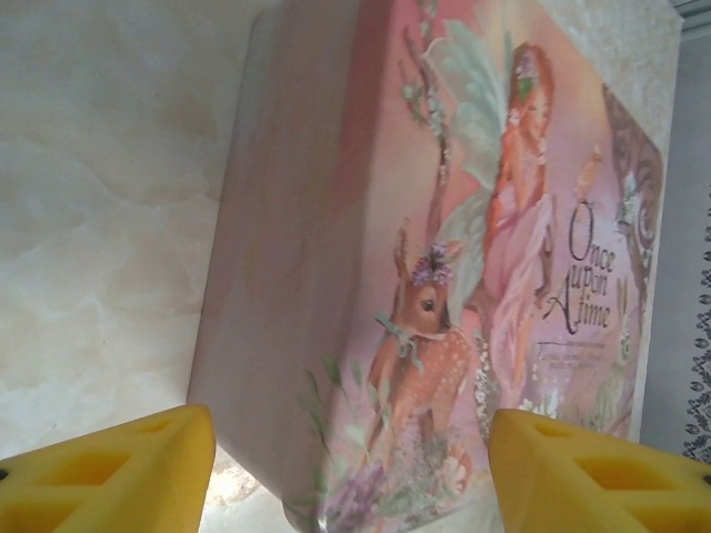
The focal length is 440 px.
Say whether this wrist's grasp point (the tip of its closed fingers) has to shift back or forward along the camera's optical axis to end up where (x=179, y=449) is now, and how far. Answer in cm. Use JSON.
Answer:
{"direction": "back", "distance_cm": 1.7}

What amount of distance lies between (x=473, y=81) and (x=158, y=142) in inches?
4.24

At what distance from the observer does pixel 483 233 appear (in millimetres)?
141

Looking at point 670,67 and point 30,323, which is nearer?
point 30,323

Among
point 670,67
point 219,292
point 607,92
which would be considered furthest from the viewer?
point 670,67

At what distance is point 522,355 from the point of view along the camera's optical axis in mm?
165

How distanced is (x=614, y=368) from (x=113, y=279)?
0.24m

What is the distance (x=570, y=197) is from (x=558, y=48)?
0.06 metres

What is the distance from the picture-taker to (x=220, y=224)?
167mm

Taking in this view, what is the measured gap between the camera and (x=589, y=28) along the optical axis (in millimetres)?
379

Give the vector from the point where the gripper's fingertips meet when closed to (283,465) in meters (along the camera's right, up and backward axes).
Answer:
(-0.017, -0.016, -0.019)

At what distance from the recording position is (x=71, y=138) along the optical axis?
13.6cm

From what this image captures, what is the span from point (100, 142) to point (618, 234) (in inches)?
9.16

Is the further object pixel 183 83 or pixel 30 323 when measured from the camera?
pixel 183 83

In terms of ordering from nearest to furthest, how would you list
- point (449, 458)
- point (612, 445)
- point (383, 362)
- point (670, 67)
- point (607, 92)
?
point (612, 445), point (383, 362), point (449, 458), point (607, 92), point (670, 67)

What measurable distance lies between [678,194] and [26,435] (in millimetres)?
752

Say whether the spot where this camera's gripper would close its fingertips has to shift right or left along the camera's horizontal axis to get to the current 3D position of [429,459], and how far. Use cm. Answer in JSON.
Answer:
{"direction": "right", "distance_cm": 2.4}

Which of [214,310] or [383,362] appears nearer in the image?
[383,362]

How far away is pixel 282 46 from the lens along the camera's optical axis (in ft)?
0.49

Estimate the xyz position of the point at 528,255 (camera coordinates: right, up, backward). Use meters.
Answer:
(0.067, 0.005, -0.161)

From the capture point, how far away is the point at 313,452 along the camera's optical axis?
104 millimetres

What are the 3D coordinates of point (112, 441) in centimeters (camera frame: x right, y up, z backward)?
(-4.0, -2.9, -7.3)

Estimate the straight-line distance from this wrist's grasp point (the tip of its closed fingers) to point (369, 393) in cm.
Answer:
1.9

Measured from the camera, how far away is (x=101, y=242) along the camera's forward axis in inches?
5.67

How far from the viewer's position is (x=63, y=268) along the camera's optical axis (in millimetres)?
137

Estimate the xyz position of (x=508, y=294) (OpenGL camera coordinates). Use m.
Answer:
(0.057, -0.009, -0.154)
